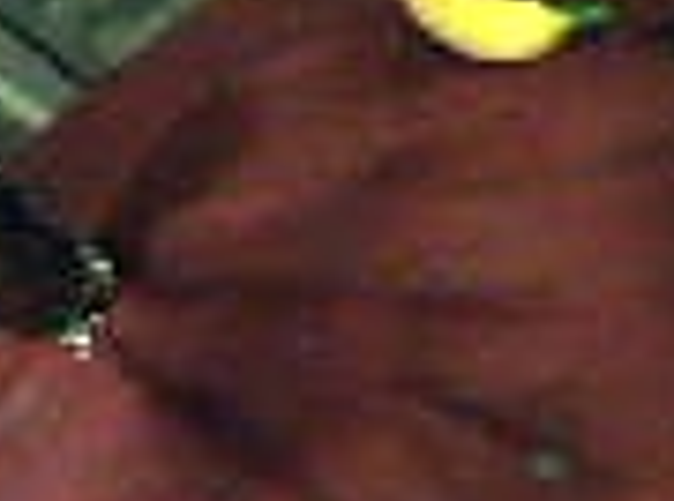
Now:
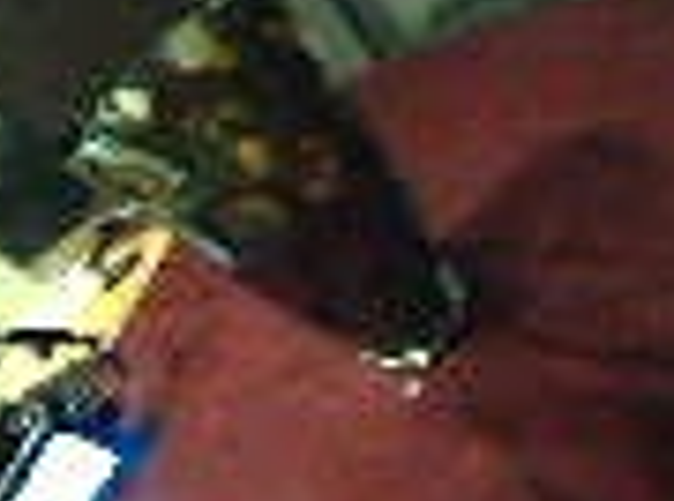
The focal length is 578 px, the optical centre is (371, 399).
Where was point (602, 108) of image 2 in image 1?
[213, 76]
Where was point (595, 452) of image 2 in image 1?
[201, 329]
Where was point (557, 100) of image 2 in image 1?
[184, 84]
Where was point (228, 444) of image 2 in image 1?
out of view
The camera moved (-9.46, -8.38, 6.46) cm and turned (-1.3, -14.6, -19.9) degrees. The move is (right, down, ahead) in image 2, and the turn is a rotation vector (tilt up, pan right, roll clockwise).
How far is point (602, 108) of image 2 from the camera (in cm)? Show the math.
Match in image 1: (213, 76)
Lens distortion: too large to triangulate
Estimated depth ~ 40.3 cm
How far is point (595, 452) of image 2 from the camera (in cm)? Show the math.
Match in image 1: (201, 329)
Lens distortion: too large to triangulate
Estimated depth ~ 24.9 cm
